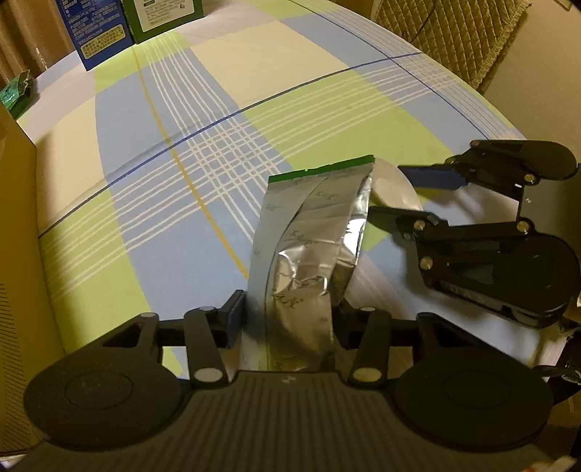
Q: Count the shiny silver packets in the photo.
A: There is one shiny silver packet.
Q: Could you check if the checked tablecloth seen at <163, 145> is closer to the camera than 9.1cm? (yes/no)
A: No
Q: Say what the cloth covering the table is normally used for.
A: It is normally used to protect and decorate a table.
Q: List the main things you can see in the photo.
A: There is a silver foil packet, a checked tablecloth, a brown box at the left edge, blue and green cartons at the top, and black gripper parts.
